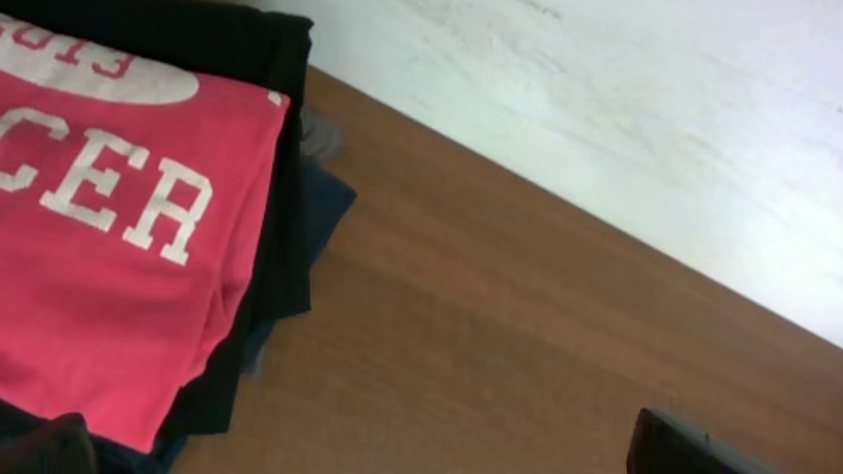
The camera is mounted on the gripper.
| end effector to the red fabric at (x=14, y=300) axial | 15.7 cm. |
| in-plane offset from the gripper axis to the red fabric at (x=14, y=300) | 17.1 cm left, 7.0 cm down. |
